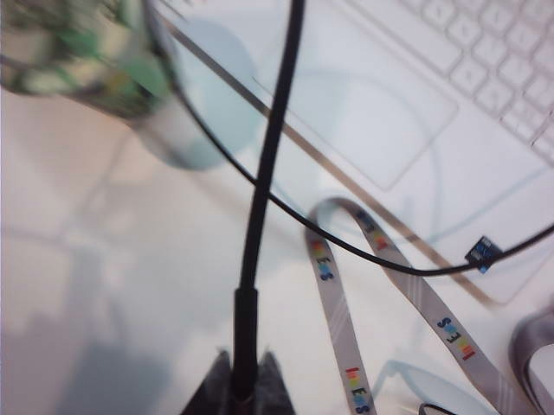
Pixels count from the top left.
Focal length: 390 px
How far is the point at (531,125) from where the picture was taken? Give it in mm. About 232 mm from the camera.
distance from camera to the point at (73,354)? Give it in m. It's about 0.263 m away.
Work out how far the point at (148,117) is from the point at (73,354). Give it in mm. 166 mm
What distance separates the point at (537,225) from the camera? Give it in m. About 0.229 m from the camera.
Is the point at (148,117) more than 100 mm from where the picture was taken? yes
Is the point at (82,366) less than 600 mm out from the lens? yes
